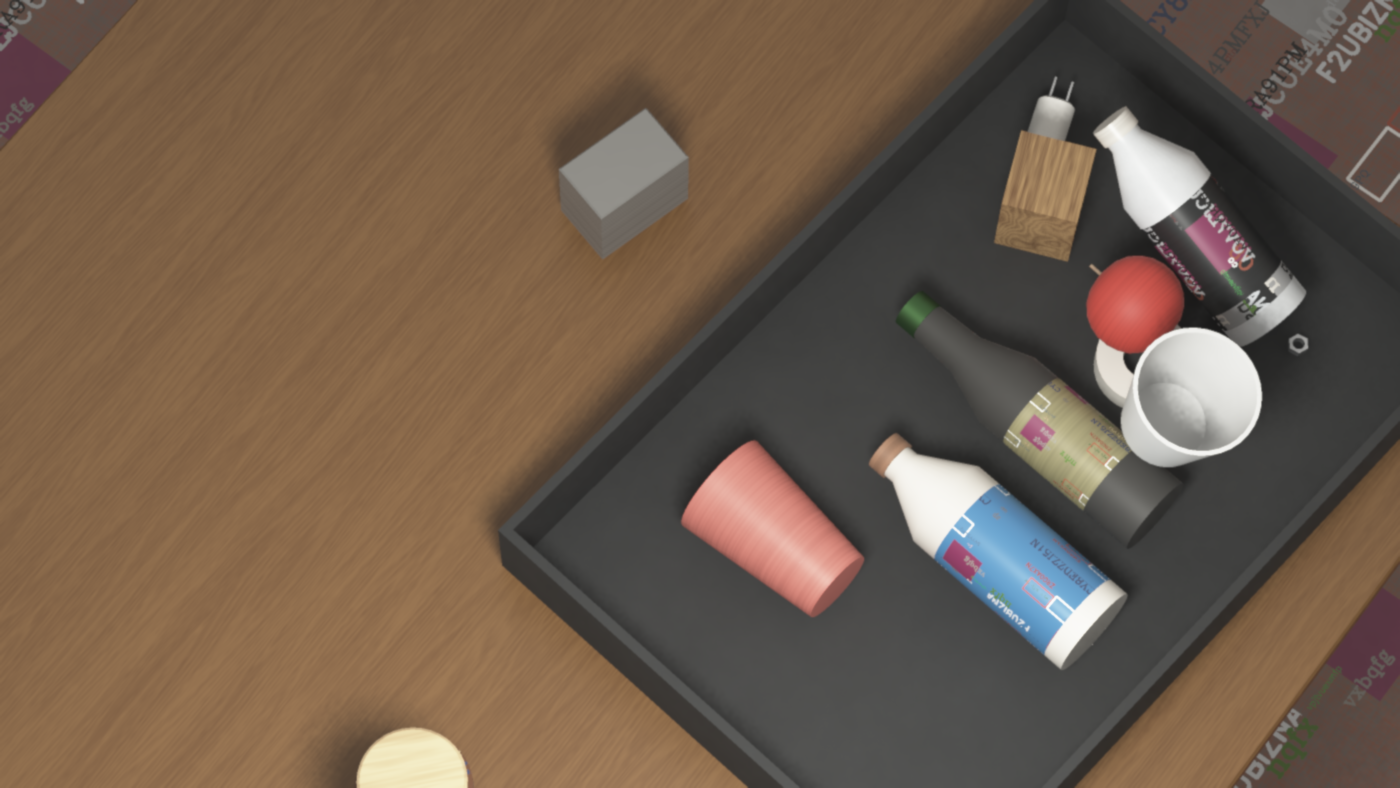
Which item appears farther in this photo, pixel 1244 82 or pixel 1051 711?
pixel 1244 82

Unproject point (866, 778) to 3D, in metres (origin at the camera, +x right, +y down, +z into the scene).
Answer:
(0.115, 0.265, 2.781)

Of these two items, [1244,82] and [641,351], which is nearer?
[641,351]

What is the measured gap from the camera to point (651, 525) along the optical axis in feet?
9.339

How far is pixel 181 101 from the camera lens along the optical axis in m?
2.966

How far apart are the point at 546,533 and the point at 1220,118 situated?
57.5 centimetres

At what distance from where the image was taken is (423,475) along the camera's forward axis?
2.862 metres

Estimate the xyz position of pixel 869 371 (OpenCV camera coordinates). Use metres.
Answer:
(0.121, -0.016, 2.890)

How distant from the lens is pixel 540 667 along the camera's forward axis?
2811 mm

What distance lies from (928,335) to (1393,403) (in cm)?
33.9

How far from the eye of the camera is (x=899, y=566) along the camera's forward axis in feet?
9.308

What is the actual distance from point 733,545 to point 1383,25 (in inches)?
53.24

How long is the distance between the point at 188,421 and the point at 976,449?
1.842 feet

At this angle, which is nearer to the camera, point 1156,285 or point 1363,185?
point 1156,285

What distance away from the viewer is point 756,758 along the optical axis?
271.0cm

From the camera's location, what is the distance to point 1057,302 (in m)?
2.911

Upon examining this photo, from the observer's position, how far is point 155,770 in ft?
9.125
